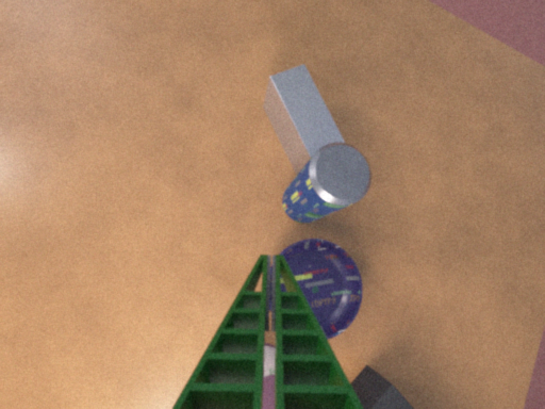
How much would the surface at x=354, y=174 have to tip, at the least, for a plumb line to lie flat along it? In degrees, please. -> approximately 90°
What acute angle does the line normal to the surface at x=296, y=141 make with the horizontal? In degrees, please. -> approximately 1°
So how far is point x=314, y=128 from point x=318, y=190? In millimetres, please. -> approximately 105 mm
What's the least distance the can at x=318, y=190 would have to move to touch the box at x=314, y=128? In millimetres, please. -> approximately 8 mm
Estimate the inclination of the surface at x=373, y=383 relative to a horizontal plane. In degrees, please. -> approximately 90°
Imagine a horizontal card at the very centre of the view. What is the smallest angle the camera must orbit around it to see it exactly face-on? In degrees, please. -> approximately 13°
